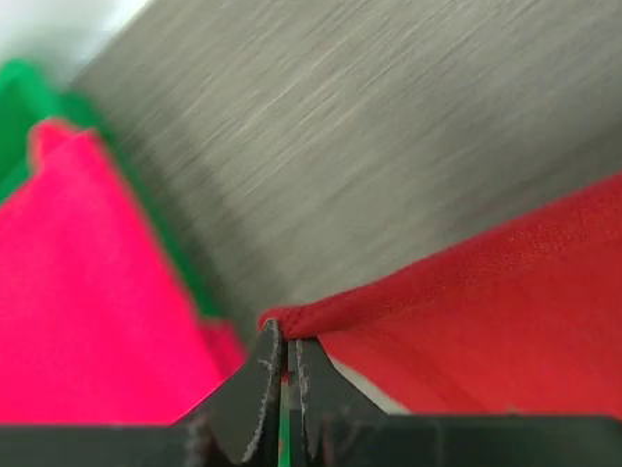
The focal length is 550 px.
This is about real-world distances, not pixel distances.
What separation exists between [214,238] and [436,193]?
0.15 meters

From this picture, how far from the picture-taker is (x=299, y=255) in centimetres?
35.3

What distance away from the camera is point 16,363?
358 millimetres

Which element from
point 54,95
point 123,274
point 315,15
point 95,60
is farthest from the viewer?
point 95,60

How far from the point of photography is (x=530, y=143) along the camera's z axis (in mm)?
297

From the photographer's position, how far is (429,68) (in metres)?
0.32

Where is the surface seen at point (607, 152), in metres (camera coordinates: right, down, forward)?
(0.151, -0.041, 0.283)

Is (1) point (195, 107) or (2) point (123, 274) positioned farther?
(1) point (195, 107)

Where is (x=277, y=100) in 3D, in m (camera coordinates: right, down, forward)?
(-0.021, -0.084, 0.352)

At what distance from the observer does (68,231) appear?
328 mm

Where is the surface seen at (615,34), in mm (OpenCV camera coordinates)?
(152, -100, 279)

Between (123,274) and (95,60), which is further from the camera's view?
(95,60)

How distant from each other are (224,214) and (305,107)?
0.294 feet

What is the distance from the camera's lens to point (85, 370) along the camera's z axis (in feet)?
1.08

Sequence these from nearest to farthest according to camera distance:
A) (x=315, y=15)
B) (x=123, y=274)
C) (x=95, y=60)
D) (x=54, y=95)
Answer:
1. (x=123, y=274)
2. (x=315, y=15)
3. (x=54, y=95)
4. (x=95, y=60)

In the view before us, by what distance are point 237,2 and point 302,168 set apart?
4.58 inches

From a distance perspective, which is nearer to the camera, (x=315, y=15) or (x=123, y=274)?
(x=123, y=274)

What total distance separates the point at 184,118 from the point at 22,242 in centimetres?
13.4

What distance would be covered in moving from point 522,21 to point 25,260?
32.9 centimetres

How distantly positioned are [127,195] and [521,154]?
22.3 centimetres

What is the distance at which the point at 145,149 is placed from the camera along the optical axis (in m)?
0.39

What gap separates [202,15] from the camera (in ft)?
1.21

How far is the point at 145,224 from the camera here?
31.7 cm
